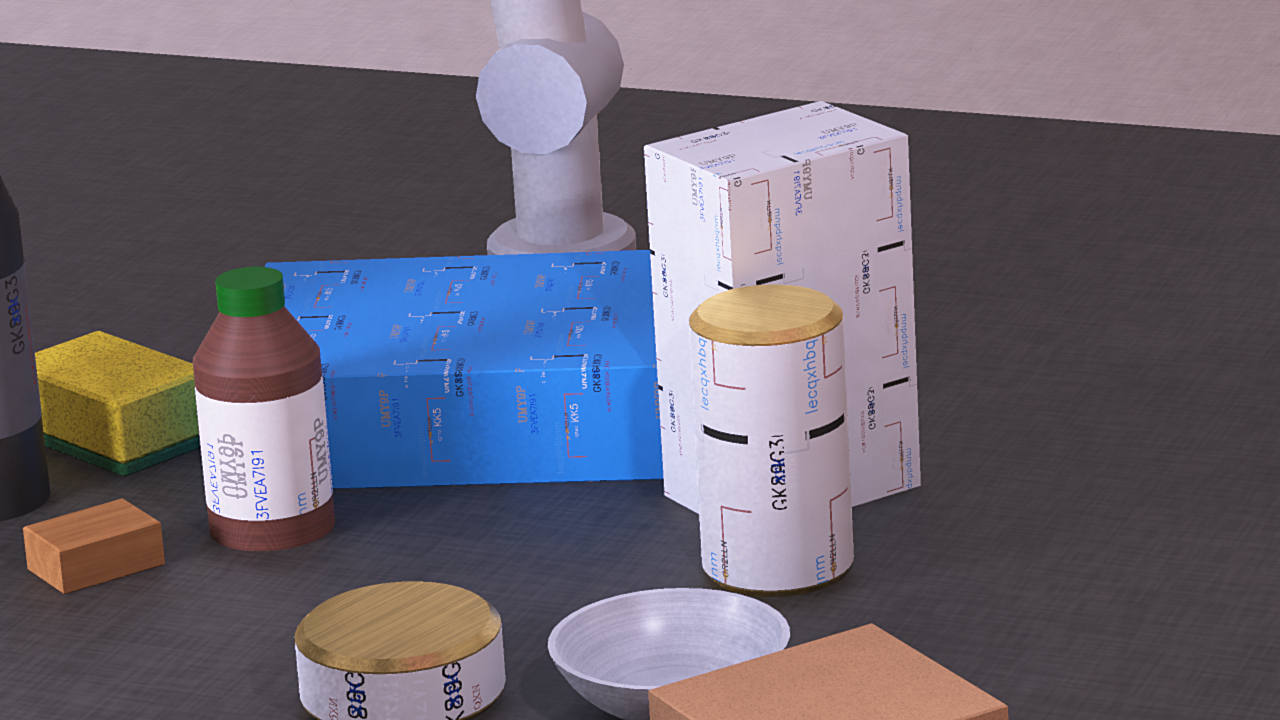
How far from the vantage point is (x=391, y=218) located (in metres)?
2.388

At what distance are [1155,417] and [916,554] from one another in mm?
189

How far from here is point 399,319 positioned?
207.3cm

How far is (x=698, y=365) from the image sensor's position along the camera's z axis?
186.3cm

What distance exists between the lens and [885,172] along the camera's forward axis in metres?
1.930

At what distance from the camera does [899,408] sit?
1.971 meters

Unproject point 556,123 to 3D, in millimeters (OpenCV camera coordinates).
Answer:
(-42, -118, 2189)

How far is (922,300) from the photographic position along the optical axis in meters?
2.220

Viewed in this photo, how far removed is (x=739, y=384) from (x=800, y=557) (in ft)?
0.273

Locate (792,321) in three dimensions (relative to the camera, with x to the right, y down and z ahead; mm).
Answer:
(64, -16, 1852)

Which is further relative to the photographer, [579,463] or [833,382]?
[579,463]

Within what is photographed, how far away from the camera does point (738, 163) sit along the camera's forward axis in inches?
75.02

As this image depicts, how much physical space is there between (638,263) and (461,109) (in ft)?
1.513

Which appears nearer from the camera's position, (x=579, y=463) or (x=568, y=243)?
(x=579, y=463)

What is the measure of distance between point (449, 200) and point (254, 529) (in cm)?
48.3

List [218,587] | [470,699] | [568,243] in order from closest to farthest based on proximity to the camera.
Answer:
[470,699]
[218,587]
[568,243]

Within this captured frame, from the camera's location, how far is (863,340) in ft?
6.395
